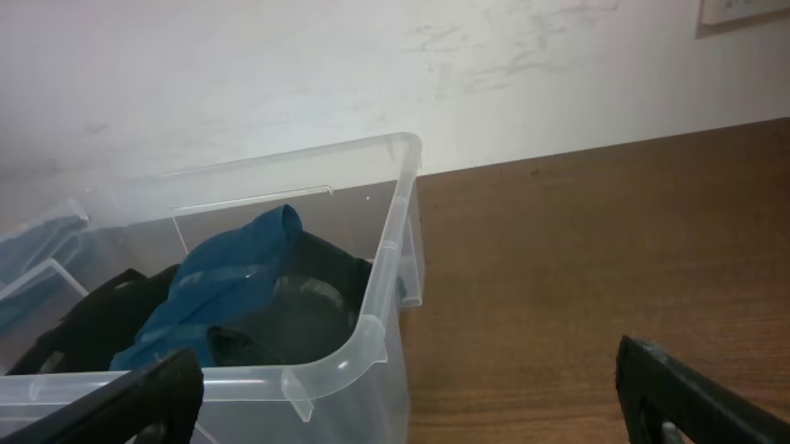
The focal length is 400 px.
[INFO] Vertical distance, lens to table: 25 centimeters
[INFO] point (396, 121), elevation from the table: 9 centimeters
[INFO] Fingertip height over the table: 18 centimeters
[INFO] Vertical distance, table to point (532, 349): 0 centimeters
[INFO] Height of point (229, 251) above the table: 9 centimeters
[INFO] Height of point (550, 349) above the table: 0 centimeters
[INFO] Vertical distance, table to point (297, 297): 8 centimeters
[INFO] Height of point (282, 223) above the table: 9 centimeters
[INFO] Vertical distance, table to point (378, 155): 13 centimeters
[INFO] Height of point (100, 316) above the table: 6 centimeters
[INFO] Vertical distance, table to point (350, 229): 5 centimeters
